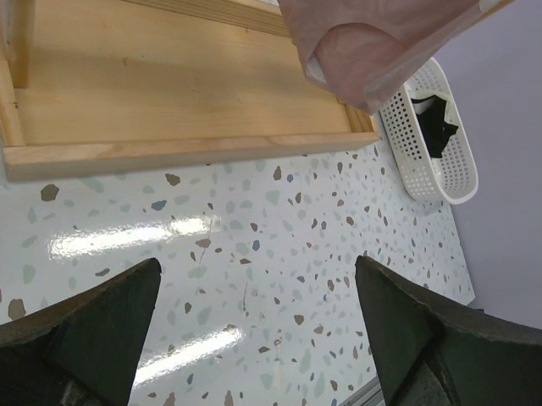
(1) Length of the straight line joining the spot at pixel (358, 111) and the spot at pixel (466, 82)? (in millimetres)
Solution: 387 mm.
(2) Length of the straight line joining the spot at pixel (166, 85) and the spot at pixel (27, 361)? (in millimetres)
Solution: 417 mm.
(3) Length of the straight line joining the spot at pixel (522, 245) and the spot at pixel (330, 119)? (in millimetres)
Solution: 563 mm.
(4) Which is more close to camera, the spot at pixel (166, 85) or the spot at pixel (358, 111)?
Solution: The spot at pixel (166, 85).
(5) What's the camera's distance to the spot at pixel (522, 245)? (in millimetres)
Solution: 773 mm.
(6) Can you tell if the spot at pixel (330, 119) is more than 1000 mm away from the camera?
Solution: No.
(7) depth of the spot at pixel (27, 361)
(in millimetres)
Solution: 66 mm.
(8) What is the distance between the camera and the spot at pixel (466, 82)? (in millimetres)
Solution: 825 mm.
